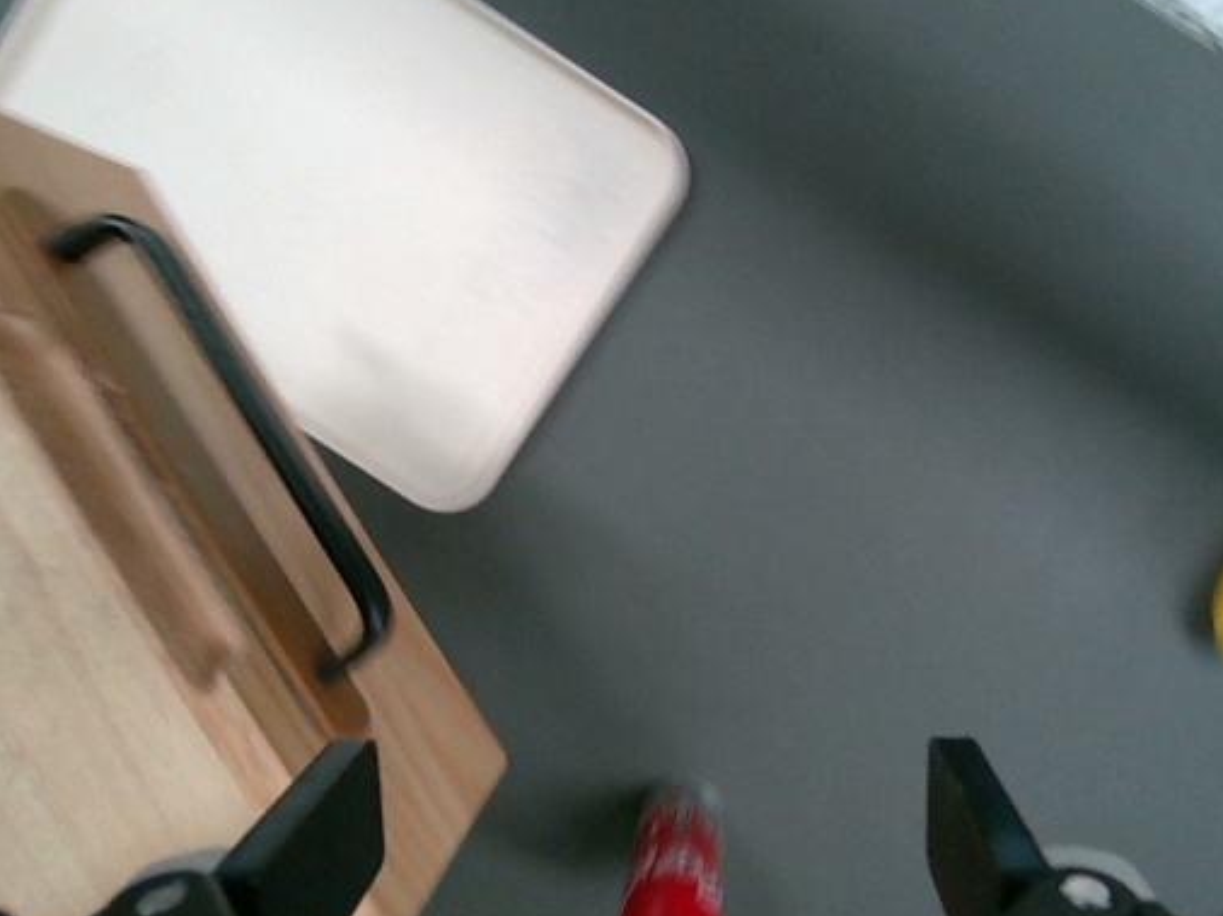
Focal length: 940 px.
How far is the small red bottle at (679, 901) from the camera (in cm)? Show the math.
Actual size ~ 5.0 cm
Opposite edges: (624, 901), (721, 901)
Size in the image = 721 - 624 = 97 px
Distance from the camera = focal length * actual size / size in the image = 940 * 5.0 / 97 = 48.5 cm
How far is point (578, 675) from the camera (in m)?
0.582
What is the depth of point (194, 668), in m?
0.250
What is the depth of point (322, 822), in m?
0.122
